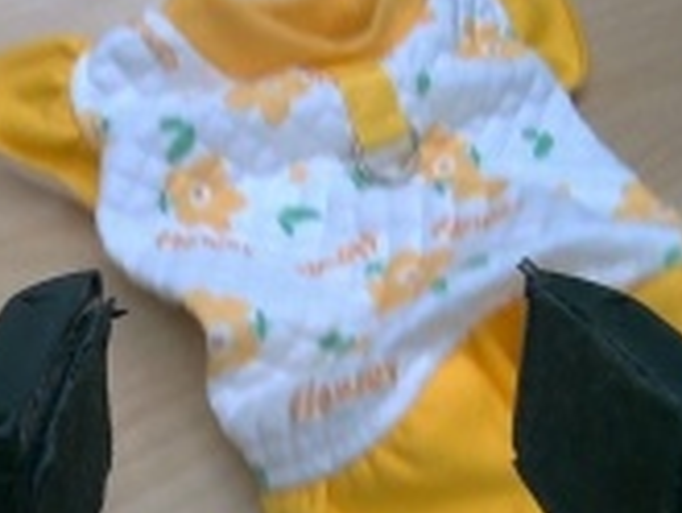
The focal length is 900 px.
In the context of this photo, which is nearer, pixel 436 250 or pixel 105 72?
pixel 436 250

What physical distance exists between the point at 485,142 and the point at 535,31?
6.7 cm

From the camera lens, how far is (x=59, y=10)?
1.311ft

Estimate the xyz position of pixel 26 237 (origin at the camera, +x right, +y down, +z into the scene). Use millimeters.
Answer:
(-109, -7, 299)

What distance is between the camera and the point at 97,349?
8.6 centimetres

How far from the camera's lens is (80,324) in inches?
3.40

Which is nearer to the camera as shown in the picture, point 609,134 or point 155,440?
point 155,440

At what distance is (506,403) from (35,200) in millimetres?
182

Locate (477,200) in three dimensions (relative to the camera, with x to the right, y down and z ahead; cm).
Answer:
(4.3, -1.8, 30.3)

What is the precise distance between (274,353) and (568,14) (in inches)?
8.83

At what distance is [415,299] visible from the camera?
9.43 inches

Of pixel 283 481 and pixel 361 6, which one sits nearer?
pixel 283 481

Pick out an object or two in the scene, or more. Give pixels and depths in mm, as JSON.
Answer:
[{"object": "garment", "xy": [341, 208], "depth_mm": 302}]

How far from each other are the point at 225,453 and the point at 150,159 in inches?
3.89

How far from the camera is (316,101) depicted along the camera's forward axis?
1.027 ft

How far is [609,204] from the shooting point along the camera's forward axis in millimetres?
329

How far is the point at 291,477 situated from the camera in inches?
8.71

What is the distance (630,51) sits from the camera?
421 millimetres
